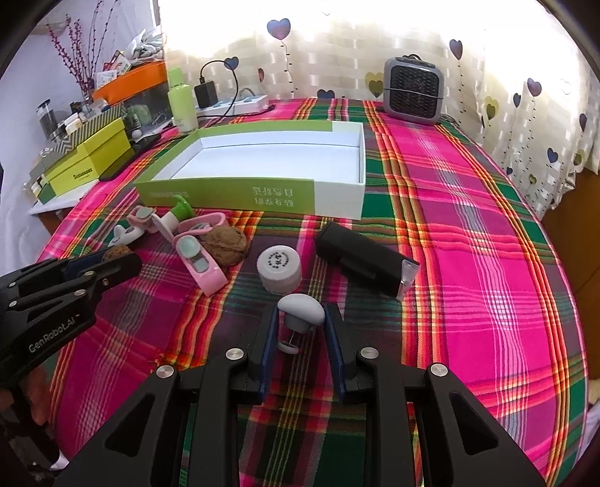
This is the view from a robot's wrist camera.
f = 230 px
**More than 10 cm between the camera and the surface at x=392, y=165? Return JSON.**
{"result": true}

**depth of the surface at x=157, y=296
In centimeters, please. No need to be exact. Return JSON.**
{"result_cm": 15}

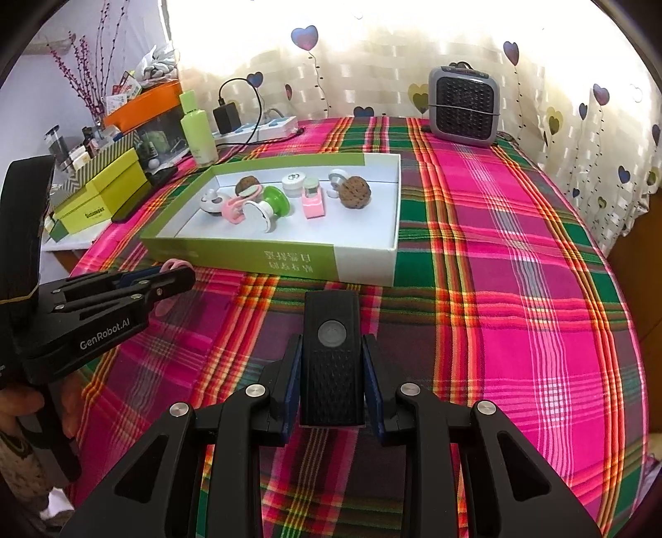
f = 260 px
**More than 6 cm between the camera and the surface at x=523, y=375? Return JSON.**
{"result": true}

**depth of the surface at x=354, y=81
In centimeters, please. No need to be exact. Return JSON.**
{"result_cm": 44}

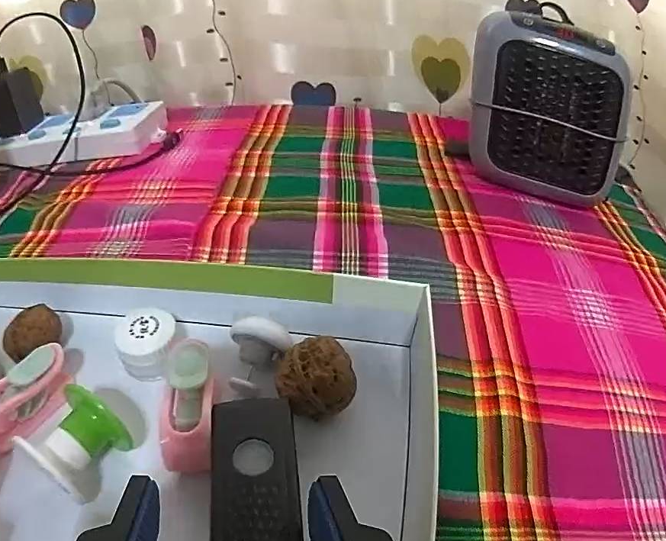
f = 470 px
**More than 20 cm between the camera and the surface at x=329, y=158? Return JSON.**
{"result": true}

**depth of the surface at x=358, y=429
In centimeters, please. No need to be exact. Return JSON.**
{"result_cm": 17}

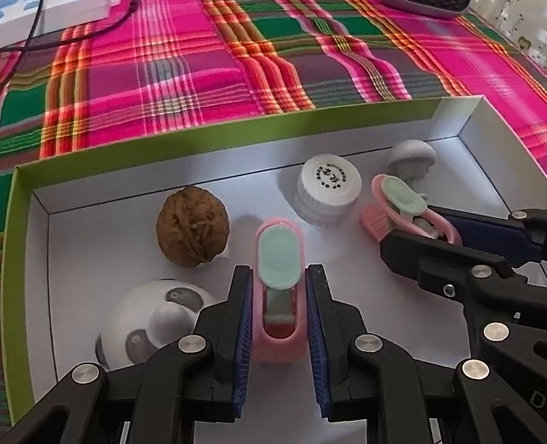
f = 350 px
**More than 22 cm between the camera and the surface at x=478, y=20? Return JSON.**
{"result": true}

**depth of the surface at x=407, y=121
In centimeters, please. No need to be exact. Return JSON.**
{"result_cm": 16}

